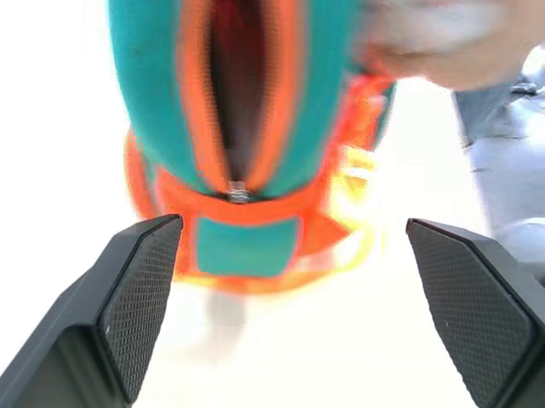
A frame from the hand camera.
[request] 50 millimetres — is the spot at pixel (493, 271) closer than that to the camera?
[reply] nope
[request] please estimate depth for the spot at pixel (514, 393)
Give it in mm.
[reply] 63 millimetres
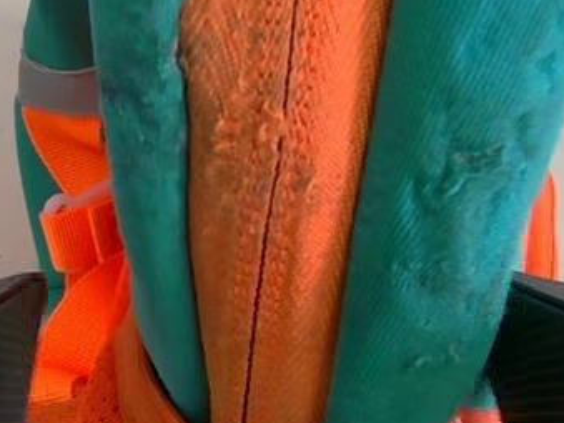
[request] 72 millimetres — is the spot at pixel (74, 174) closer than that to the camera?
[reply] nope
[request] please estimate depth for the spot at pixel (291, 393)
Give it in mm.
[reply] 76 millimetres
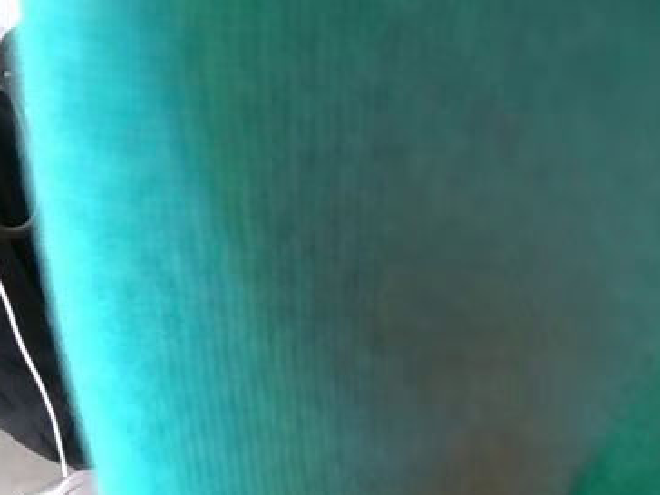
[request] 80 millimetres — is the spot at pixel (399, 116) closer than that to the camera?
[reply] yep
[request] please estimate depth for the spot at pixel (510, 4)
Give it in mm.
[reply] 48 millimetres
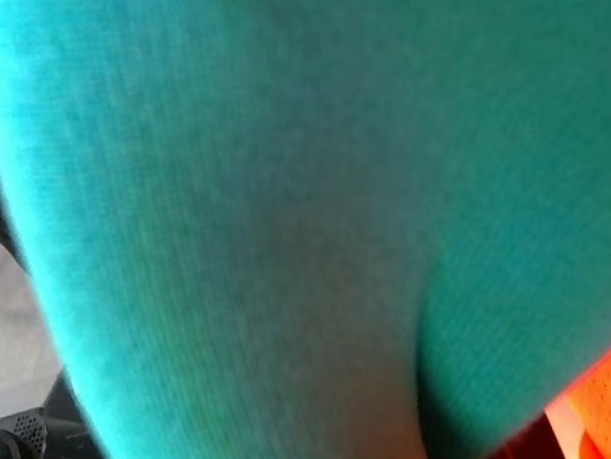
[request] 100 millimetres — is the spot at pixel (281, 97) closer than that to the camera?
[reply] yep
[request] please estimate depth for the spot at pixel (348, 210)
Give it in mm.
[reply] 53 millimetres
